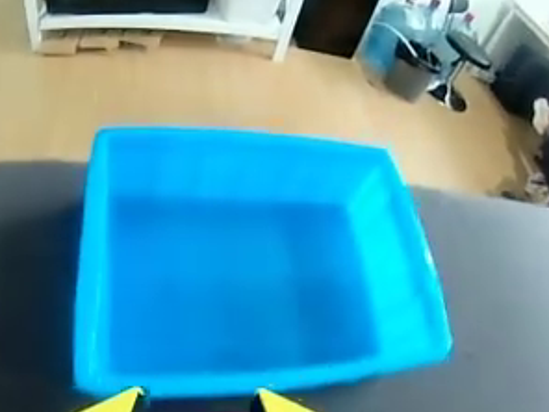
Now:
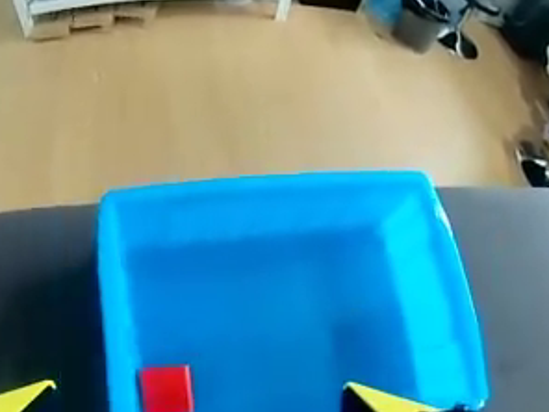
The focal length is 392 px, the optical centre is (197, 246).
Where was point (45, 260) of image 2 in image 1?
[35, 204]
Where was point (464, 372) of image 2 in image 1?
[428, 327]
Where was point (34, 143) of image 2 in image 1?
[29, 151]
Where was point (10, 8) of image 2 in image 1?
[22, 20]
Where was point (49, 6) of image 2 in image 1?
[59, 23]
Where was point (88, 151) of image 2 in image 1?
hidden
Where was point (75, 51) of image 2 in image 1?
[78, 69]
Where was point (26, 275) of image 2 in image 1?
[16, 215]
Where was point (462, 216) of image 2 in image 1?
[432, 213]
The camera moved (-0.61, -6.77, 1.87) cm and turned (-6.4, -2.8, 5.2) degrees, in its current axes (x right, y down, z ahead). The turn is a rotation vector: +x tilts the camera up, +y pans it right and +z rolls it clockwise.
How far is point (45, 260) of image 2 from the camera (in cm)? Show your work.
Same point in image 1: (35, 204)
Lens distortion: too large to triangulate
Depth by eye ≈ 28.2 cm
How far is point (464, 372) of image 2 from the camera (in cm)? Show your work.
Same point in image 1: (428, 327)
Lens distortion: too large to triangulate
Depth by eye ≈ 20.2 cm
